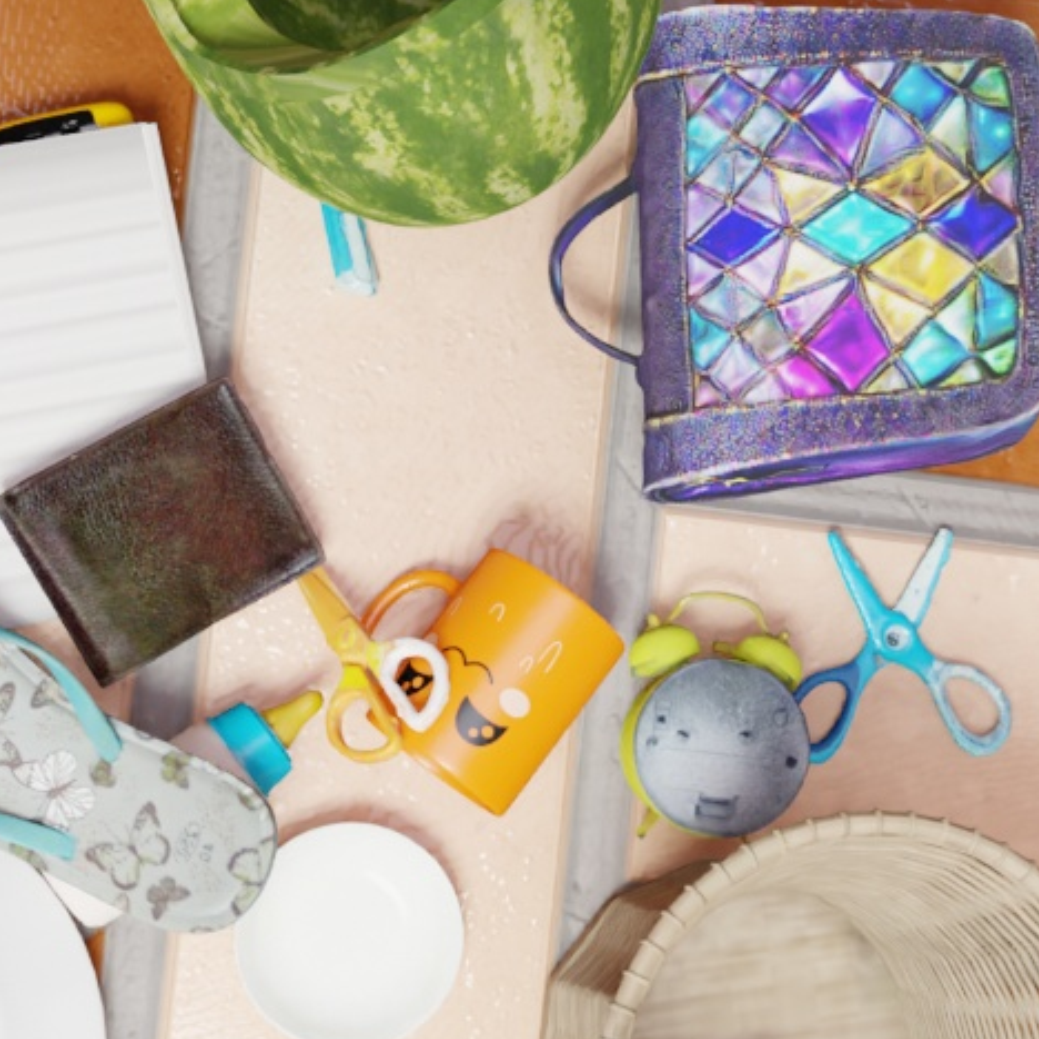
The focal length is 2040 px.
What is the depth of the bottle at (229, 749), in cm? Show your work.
Edge pixels: (59, 899), (316, 690)
Real size ≈ 14.8 cm
Apparent size = √((316 − 59)² + (899 − 690)²) = 331 px
Distance from the camera = focal length × real size ÷ apparent size = 2040 × 14.8 ÷ 331 = 91.2 cm
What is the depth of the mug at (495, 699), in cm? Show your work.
Edge pixels: (379, 593), (565, 735)
Real size ≈ 10.6 cm
Apparent size = √((565 − 379)² + (735 − 593)²) = 234 px
Distance from the camera = focal length × real size ÷ apparent size = 2040 × 10.6 ÷ 234 = 92.4 cm
